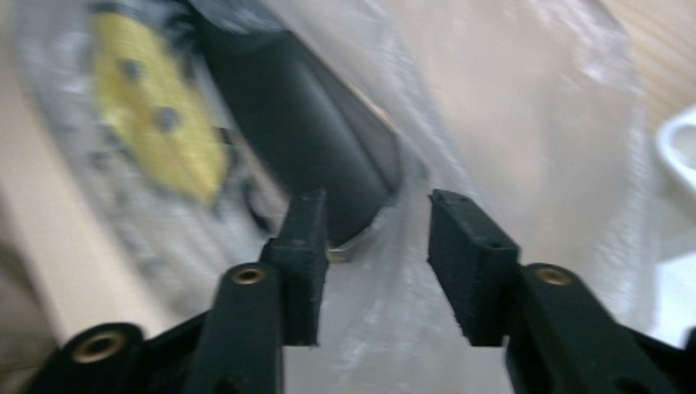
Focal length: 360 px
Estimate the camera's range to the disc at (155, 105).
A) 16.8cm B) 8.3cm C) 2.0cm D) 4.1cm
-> A)
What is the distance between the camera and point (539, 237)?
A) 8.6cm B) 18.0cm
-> B)
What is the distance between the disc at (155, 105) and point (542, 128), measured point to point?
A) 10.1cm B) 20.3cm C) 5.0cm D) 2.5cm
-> B)
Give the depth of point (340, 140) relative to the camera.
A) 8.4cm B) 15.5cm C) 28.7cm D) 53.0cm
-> B)
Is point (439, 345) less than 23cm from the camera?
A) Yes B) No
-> A)
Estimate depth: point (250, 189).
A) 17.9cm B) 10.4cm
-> A)
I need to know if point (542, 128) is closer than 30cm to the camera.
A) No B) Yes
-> B)
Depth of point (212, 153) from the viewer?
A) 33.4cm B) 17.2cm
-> B)
